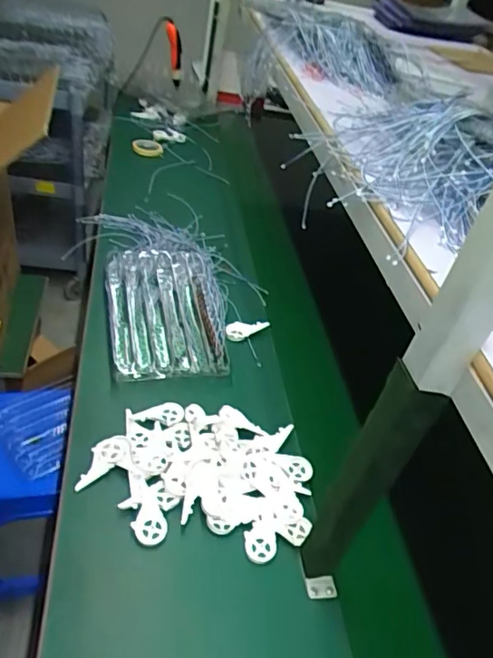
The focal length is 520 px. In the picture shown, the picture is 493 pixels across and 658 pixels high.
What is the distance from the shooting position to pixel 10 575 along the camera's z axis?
3.919 ft

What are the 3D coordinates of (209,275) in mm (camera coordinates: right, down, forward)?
(-84, -124, 1194)

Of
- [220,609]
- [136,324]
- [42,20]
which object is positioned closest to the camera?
[220,609]

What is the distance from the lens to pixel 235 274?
4.080 ft

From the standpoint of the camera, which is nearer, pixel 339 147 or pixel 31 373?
pixel 339 147

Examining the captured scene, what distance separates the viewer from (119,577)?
2.330 ft

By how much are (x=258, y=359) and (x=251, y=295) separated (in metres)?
0.193

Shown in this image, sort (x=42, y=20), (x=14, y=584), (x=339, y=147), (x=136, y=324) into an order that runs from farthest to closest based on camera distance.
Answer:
(x=42, y=20), (x=14, y=584), (x=136, y=324), (x=339, y=147)

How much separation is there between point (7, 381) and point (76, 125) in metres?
0.838

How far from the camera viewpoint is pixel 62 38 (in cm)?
168.3

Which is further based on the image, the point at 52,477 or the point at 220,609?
the point at 52,477

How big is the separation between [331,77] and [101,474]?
2.889ft

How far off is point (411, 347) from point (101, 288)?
0.755 meters

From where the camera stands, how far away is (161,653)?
663 millimetres

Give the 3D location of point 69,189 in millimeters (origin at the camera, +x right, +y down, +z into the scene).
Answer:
(-617, -485, 1813)

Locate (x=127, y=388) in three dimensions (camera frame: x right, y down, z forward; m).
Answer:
(-0.213, 0.106, 0.930)

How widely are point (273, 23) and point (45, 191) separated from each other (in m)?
0.935

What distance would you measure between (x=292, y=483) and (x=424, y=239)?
44.6cm

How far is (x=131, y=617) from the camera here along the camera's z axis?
0.683m

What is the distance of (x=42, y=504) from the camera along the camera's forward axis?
1.051 metres

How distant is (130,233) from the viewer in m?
1.275

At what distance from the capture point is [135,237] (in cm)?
126.5

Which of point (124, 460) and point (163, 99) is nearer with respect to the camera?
point (124, 460)
